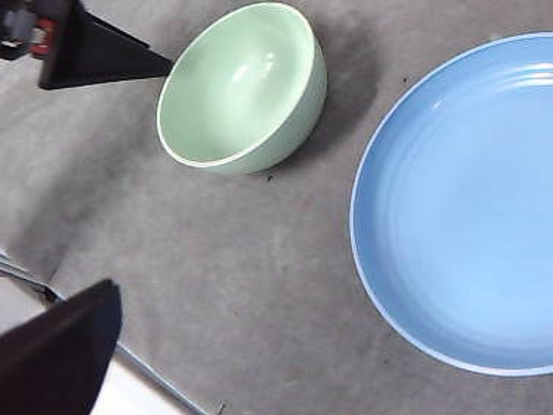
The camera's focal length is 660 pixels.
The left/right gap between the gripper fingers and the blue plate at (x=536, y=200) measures four inches right.
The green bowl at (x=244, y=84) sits seventeen inches from the gripper's fingertips.
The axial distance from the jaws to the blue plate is nine inches.
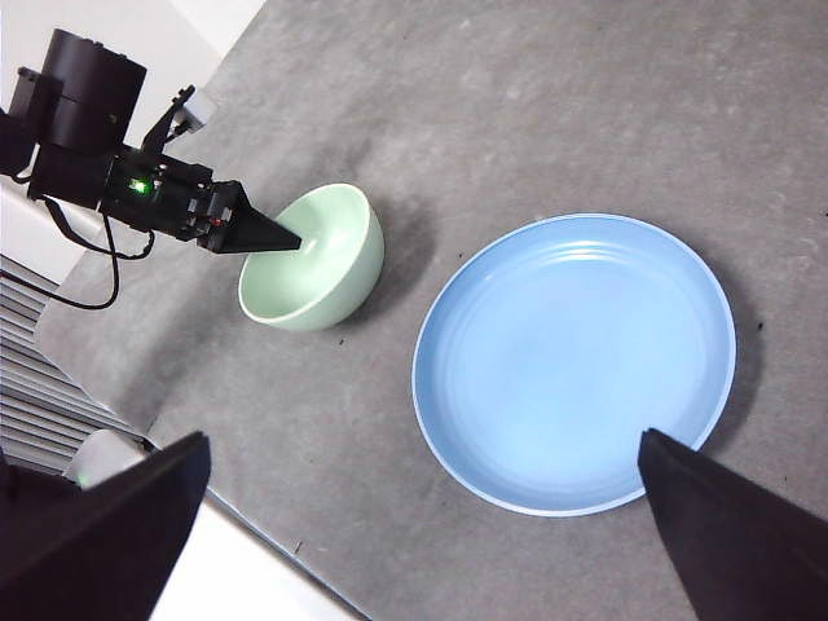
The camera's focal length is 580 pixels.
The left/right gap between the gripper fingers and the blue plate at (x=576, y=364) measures four inches right.
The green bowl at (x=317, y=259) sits seventeen inches from the gripper's fingertips.
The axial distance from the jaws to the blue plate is nine inches.
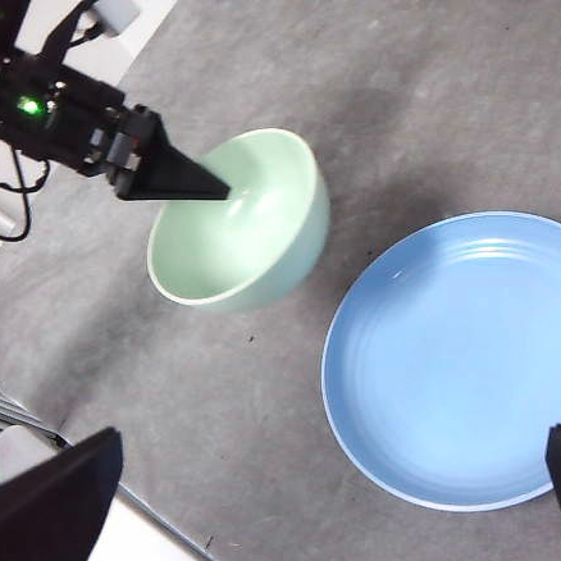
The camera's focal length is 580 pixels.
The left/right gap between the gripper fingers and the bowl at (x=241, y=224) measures three inches left.
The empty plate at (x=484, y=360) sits ten inches from the gripper's fingertips.
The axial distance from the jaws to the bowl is thirteen inches.
